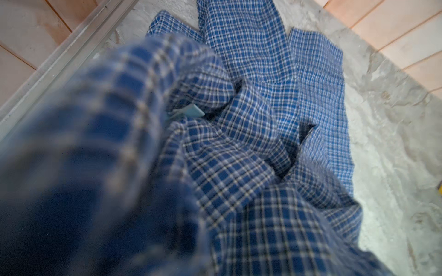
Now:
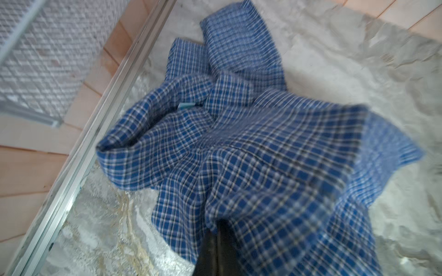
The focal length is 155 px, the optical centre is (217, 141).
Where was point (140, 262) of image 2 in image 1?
out of view
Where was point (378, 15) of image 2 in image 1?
[379, 48]
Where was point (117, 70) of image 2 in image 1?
[68, 37]
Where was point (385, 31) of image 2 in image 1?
[385, 67]
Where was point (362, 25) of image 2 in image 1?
[367, 55]
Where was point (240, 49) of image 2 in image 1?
[248, 50]
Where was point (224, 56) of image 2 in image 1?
[227, 55]
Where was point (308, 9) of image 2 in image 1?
[319, 24]
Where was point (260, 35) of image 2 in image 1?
[275, 38]
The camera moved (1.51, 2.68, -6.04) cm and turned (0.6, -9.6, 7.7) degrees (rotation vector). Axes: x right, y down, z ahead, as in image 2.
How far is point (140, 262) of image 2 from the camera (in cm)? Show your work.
In image 1: out of view, so can't triangulate
Depth ≈ 21.9 cm
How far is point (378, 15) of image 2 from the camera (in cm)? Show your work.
In image 1: (379, 48)
Lens distortion: small, but non-square pixels can throw off triangulation
Depth ≈ 30.4 cm
